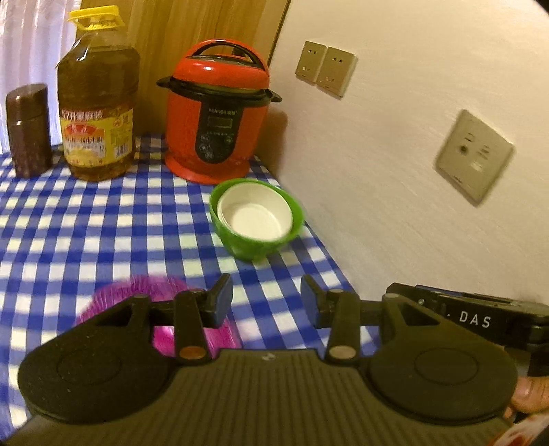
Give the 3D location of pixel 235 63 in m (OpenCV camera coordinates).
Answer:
(-0.059, -0.282, 0.410)

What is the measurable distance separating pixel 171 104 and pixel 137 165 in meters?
0.17

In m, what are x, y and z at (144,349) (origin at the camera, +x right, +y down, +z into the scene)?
(-0.033, 0.036, 0.057)

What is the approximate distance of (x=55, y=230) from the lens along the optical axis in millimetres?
326

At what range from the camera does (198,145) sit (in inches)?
18.09

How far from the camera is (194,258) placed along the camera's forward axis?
15.07 inches

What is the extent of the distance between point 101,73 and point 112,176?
0.21 m

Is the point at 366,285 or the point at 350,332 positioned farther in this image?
the point at 366,285

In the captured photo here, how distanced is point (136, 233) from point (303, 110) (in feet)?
1.35

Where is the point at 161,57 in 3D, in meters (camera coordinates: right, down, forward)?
(-0.252, -0.378, 0.483)

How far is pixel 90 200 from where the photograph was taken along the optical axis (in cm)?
40.1

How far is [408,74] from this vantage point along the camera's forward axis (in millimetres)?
287

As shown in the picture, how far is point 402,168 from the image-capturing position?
328mm

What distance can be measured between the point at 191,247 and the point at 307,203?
0.844 ft

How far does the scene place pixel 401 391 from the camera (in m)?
0.04

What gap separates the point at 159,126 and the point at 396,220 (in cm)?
59.9

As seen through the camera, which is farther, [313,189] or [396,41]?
[313,189]

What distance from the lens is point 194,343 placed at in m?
0.06

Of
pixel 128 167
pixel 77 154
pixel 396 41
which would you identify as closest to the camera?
pixel 396 41

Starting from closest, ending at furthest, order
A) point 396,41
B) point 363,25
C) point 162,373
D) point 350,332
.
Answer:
1. point 162,373
2. point 350,332
3. point 396,41
4. point 363,25

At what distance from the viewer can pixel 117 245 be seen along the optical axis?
0.35 m

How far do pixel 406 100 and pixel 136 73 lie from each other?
475 millimetres

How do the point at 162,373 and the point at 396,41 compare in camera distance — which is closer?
the point at 162,373
